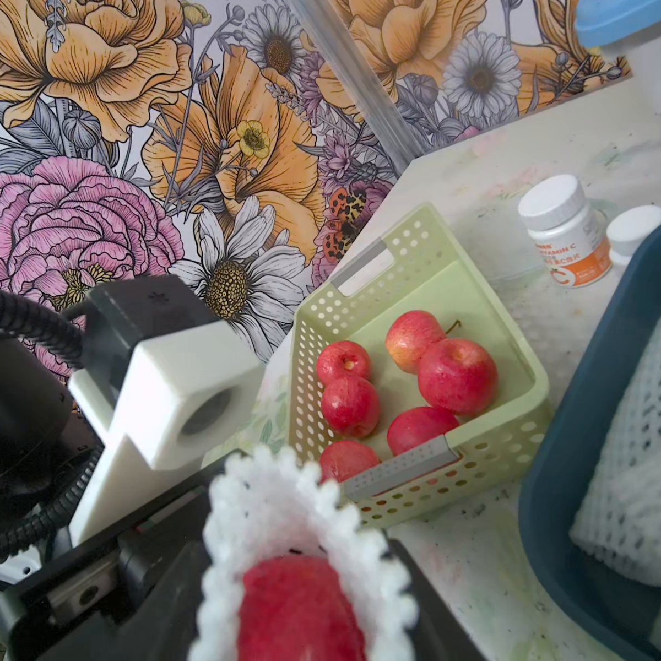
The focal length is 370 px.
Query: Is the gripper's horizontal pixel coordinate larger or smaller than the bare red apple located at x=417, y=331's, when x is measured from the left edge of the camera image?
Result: Smaller
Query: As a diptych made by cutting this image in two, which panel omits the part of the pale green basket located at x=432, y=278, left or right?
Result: Left
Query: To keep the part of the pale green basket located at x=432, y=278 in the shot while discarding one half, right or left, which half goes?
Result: Left
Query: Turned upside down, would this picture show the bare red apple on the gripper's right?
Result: No
